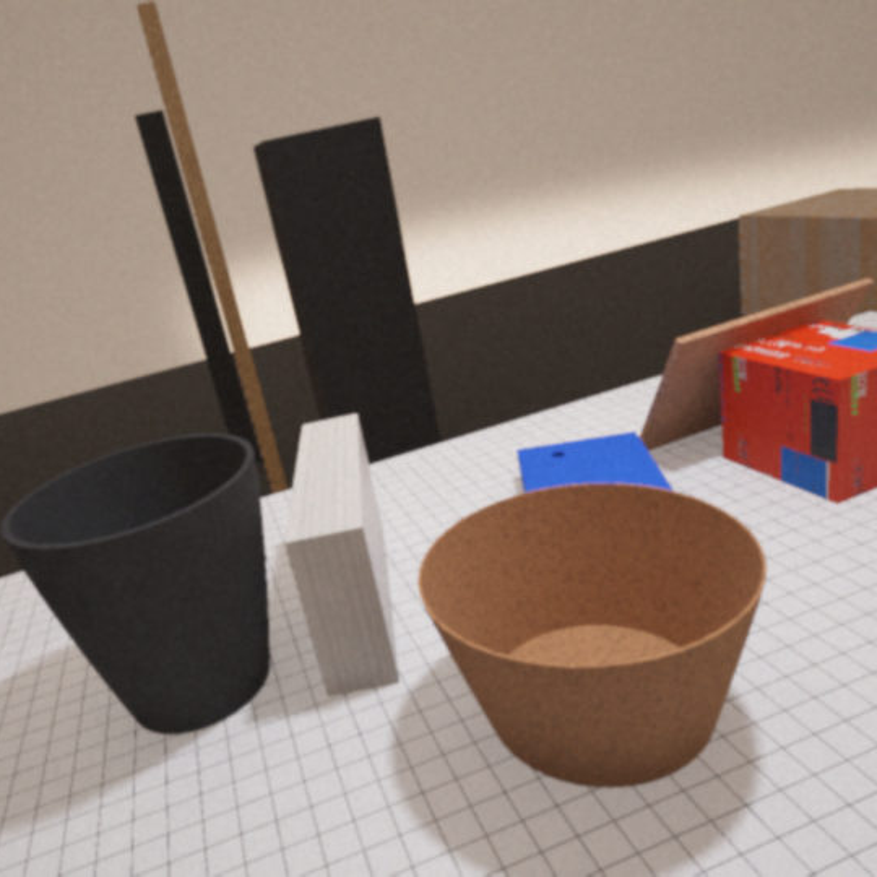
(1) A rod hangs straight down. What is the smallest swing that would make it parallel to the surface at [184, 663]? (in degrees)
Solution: 12 deg
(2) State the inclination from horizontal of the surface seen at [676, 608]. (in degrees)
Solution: 74 deg
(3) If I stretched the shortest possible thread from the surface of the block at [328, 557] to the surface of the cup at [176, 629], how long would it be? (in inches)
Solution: 0.4 inches
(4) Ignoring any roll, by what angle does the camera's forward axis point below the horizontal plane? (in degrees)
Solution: 21 deg
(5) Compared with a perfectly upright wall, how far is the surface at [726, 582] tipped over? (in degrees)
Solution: 15 deg
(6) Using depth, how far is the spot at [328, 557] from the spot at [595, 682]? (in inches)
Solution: 4.4 inches
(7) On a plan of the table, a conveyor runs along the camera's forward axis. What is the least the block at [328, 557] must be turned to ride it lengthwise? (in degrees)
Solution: 3 deg
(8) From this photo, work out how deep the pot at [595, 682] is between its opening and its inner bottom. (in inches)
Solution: 2.2 inches
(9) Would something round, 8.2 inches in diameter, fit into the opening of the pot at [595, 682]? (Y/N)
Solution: N
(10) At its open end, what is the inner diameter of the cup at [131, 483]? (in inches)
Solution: 3.7 inches
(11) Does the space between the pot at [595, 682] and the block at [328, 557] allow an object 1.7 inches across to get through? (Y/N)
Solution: N
